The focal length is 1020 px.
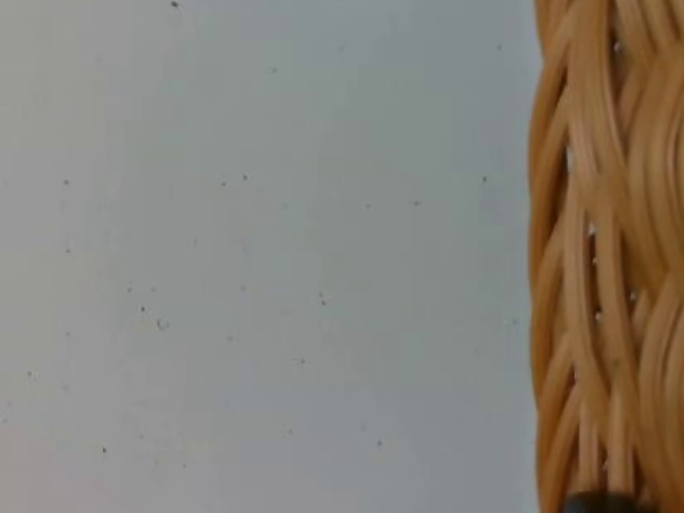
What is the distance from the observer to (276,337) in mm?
267

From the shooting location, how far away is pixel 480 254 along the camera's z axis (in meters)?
0.30

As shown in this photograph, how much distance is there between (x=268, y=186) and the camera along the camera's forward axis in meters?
0.27

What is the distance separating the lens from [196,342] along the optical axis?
0.843 ft

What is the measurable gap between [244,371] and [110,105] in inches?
2.96

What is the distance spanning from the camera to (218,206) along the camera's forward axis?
26.0 centimetres

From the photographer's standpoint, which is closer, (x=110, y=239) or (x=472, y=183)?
(x=110, y=239)

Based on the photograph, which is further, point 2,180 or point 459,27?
point 459,27

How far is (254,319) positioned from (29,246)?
60 mm

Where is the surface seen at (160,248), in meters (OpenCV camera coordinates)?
(-0.046, -0.002, 0.254)

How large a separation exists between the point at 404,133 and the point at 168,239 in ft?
0.25

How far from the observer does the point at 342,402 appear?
10.83 inches

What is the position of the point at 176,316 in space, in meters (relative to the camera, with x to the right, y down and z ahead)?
(-0.042, 0.015, 0.255)

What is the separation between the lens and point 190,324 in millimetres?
256

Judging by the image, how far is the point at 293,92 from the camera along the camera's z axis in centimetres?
27.1

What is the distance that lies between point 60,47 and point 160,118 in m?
0.03

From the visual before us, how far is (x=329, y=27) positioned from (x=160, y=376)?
104 mm

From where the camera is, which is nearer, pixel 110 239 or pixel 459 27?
pixel 110 239

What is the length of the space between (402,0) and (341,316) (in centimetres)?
9.0

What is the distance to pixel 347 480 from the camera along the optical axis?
27.5cm

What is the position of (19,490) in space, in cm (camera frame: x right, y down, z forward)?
(-7.6, 5.5, 23.7)
